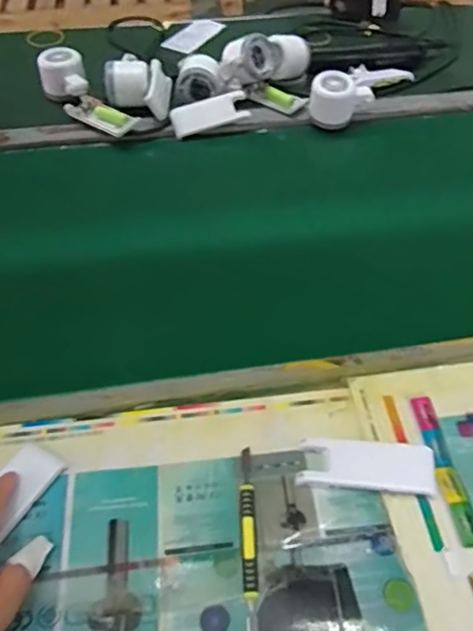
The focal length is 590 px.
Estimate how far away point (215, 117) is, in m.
0.781
